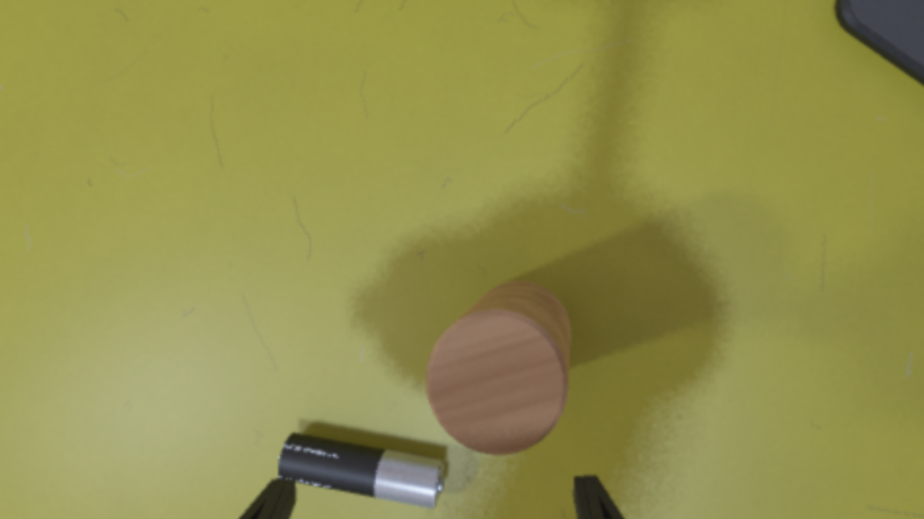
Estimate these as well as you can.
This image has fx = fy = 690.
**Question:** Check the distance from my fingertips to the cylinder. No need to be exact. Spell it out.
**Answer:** Twenty-nine millimetres

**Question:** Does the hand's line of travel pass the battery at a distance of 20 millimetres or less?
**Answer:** No

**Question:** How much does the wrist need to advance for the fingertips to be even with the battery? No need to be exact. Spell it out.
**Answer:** Fifty-four millimetres

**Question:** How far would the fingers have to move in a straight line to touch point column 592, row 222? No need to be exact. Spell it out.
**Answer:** Ninety-eight millimetres

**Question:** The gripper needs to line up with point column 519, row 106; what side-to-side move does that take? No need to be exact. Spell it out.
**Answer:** Twenty-three millimetres to the right

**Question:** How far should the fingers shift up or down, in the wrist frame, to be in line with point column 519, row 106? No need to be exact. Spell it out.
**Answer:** Seventy millimetres up

